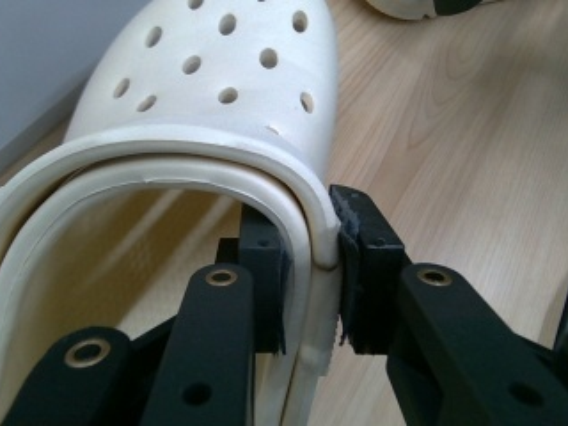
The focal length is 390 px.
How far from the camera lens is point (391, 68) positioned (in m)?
0.27

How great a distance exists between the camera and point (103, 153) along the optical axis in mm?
76

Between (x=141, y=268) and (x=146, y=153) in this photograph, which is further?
(x=141, y=268)

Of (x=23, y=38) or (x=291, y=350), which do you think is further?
(x=23, y=38)

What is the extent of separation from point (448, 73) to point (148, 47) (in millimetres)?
236

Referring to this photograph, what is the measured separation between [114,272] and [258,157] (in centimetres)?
10.4

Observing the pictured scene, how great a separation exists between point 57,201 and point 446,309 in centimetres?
7.7

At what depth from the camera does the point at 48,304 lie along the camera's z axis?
3.83 inches

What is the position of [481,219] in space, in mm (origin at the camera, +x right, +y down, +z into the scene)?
(122, 4, 244)

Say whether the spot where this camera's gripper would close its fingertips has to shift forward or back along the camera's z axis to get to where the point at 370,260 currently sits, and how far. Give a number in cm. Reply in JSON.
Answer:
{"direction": "back", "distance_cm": 3.5}

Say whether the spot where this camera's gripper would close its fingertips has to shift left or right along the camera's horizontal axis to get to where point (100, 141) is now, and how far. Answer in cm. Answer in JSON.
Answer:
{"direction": "left", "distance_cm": 4.1}

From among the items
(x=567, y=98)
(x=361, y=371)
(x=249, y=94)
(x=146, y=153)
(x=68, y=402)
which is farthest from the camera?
(x=567, y=98)

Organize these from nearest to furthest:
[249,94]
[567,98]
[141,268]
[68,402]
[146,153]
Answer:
1. [68,402]
2. [146,153]
3. [249,94]
4. [141,268]
5. [567,98]

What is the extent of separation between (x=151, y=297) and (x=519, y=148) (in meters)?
0.26

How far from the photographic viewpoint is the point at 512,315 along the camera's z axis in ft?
0.74

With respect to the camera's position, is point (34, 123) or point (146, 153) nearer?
point (146, 153)

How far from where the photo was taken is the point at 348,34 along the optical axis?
27.2 cm

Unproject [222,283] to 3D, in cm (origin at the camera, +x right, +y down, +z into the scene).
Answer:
(-1.1, 1.3, 7.1)

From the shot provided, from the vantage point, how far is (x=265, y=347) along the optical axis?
7.8 centimetres

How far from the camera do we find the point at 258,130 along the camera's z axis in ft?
0.29

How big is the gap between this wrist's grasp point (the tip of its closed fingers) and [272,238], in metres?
0.03

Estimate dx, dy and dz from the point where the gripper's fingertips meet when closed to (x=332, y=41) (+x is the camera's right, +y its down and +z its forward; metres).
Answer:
(0.013, -0.064, 0.028)

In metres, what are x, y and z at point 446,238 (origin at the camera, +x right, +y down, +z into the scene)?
(0.096, 0.015, 0.232)

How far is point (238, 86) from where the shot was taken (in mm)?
102

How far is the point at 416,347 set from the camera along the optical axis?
0.07 metres

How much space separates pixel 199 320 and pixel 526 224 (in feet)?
0.83

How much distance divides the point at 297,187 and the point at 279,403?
0.174 feet
